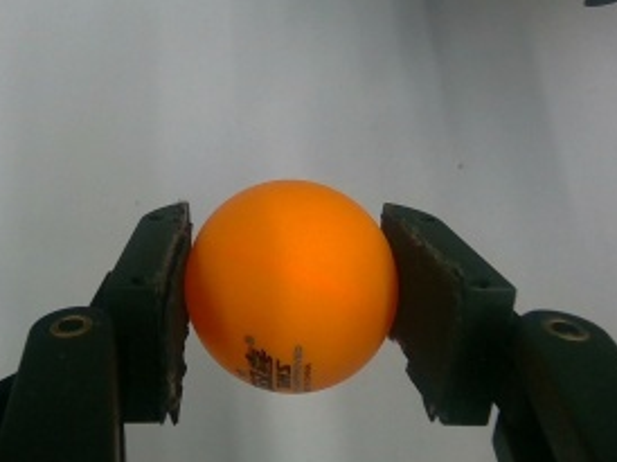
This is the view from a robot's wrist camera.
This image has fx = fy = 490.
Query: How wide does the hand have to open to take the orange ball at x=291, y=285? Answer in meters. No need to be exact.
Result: 0.03 meters.
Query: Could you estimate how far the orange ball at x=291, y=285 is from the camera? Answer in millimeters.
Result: 71 millimeters.
